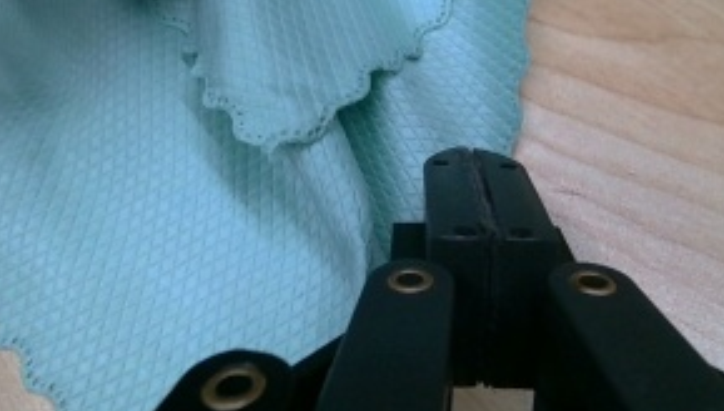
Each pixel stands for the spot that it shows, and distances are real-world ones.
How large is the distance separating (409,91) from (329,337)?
0.053m

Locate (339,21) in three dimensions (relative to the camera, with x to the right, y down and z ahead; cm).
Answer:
(-0.5, -4.0, 11.9)

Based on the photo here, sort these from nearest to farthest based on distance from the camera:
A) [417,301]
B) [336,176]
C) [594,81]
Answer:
1. [417,301]
2. [336,176]
3. [594,81]

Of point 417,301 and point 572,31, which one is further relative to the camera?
point 572,31

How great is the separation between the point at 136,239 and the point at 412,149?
5.4 centimetres

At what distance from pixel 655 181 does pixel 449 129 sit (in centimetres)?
4.6

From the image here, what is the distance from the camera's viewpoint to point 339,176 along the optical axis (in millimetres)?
102

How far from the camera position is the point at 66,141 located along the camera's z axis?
0.392 feet

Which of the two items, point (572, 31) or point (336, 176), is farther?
point (572, 31)

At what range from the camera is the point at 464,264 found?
0.076 metres

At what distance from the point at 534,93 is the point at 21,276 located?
0.114m

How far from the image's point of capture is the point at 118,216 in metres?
0.108

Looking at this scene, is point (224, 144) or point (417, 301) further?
point (224, 144)

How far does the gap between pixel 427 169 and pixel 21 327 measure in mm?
91

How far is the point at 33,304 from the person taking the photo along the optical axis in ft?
0.378

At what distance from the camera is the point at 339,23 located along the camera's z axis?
118 mm

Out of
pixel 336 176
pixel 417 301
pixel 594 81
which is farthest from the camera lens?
pixel 594 81

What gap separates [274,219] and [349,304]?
0.070 feet

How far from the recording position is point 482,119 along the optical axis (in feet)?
0.354

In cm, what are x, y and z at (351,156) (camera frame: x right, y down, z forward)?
(-0.2, -0.9, 10.5)

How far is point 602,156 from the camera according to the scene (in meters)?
0.114

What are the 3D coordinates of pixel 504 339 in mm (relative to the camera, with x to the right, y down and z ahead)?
(21, 19, 77)

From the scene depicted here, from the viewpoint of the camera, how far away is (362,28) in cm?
12.0
